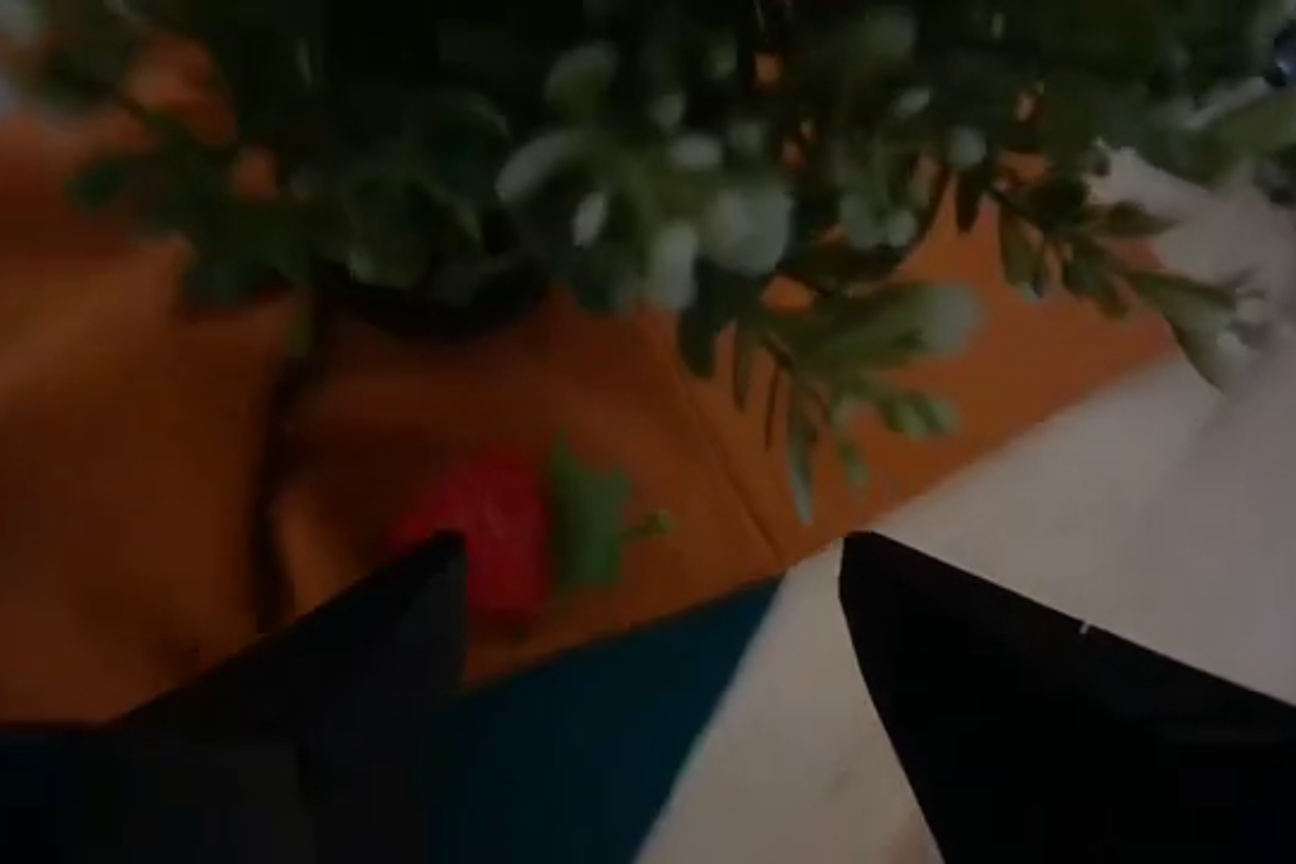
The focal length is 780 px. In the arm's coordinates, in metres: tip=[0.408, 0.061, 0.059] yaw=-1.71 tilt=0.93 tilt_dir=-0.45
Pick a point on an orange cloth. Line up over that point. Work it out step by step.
Orange cloth: pixel (32, 411)
Going straight down, the gripper lands at: (529, 668)
Error right in the image ≈ -0.092 m
Error up in the image ≈ 0.029 m
Image right, in the arm's axes = (cos(yaw), sin(yaw)) = (cos(-1.71), sin(-1.71)) = (-0.139, -0.990)
Image up, in the arm's axes = (-sin(yaw), cos(yaw)) = (0.990, -0.139)
Move = error right × image right + error up × image up = -0.092 × (-0.139, -0.990) + 0.029 × (0.990, -0.139) = (0.041, 0.087) m
New position = tip + move = (0.408, 0.061) + (0.041, 0.087) = (0.449, 0.148) m
Length of the move = √(0.041² + 0.087²) = 0.096 m
Already lined up (within 0.02 m)? 0.096 ≥ 0.02, so no
